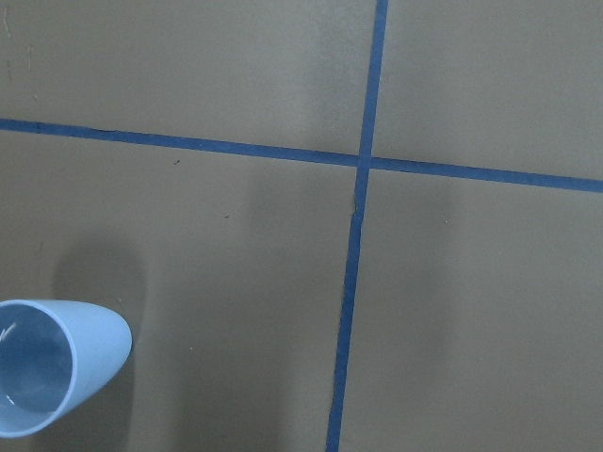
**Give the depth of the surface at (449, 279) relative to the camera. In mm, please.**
355

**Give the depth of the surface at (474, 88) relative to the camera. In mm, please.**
371

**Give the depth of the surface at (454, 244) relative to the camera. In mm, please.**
357

